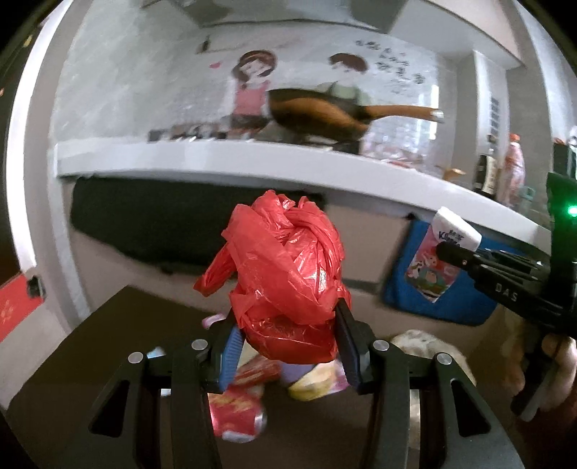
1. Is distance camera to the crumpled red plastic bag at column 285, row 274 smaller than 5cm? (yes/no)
No.
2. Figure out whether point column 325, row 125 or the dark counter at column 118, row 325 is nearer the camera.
The dark counter at column 118, row 325.
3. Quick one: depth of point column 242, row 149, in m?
About 0.309m.
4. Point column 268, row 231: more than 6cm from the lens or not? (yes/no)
Yes.
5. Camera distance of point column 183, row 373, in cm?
About 5.9cm.
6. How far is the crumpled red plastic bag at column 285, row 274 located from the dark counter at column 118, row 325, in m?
About 0.452m.
